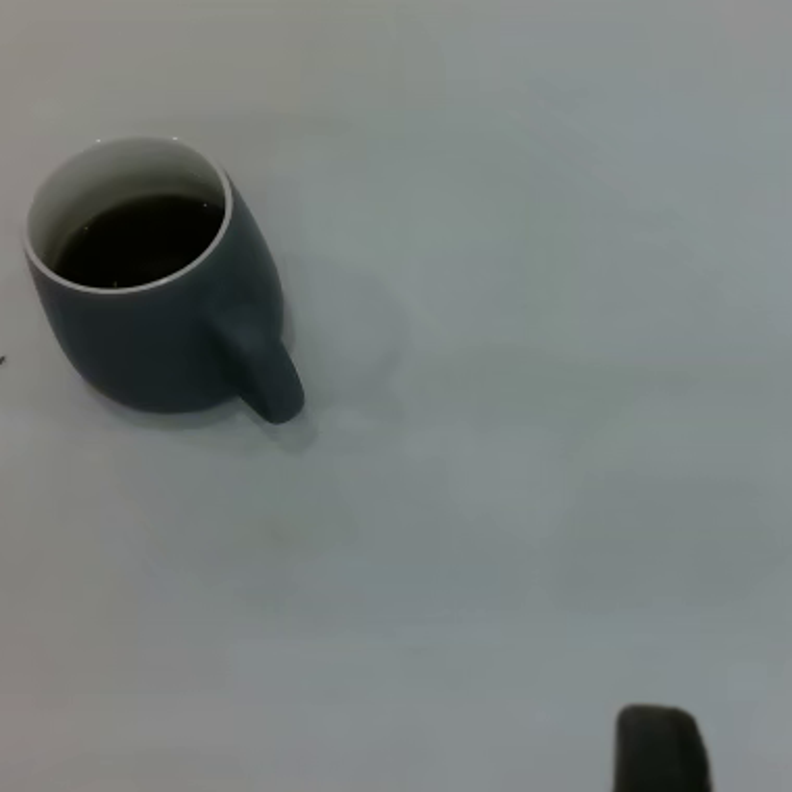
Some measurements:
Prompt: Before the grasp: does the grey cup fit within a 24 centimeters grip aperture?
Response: yes

